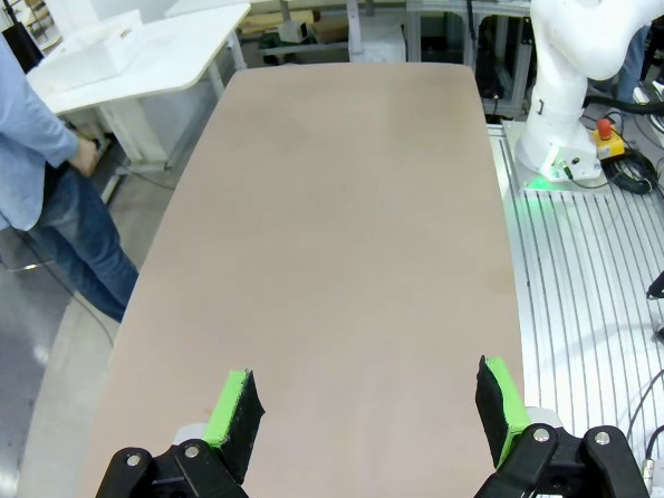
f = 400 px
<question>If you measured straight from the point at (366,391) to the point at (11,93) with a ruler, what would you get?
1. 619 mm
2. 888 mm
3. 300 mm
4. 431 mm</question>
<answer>2. 888 mm</answer>
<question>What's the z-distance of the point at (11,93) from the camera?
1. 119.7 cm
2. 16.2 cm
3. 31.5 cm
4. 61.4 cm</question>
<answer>4. 61.4 cm</answer>
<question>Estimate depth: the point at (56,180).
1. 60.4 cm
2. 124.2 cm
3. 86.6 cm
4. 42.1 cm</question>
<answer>3. 86.6 cm</answer>
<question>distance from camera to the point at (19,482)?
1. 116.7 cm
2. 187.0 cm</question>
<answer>1. 116.7 cm</answer>
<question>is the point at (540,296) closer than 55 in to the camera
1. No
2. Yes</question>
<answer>2. Yes</answer>
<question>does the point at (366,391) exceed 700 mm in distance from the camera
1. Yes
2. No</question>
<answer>2. No</answer>
